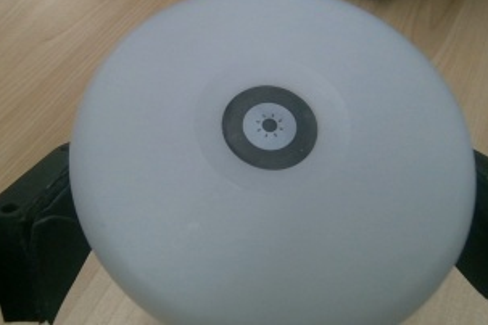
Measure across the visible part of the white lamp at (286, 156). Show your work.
Physical size ≈ 7.7 cm
Endpoints: (71, 156), (472, 156)
Size in pixels = 472 − 71 = 401 px
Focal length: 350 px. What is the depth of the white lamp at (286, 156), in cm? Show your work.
Distance = focal length × physical size / size in pixels = 350 × 7.7 / 401 = 6.7 cm
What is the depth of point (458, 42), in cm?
23.5
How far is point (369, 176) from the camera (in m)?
0.062
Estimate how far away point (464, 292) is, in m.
0.165
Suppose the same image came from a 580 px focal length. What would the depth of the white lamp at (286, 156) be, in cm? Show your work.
Distance = focal length × physical size / size in pixels = 580 × 7.7 / 401 = 11.1 cm
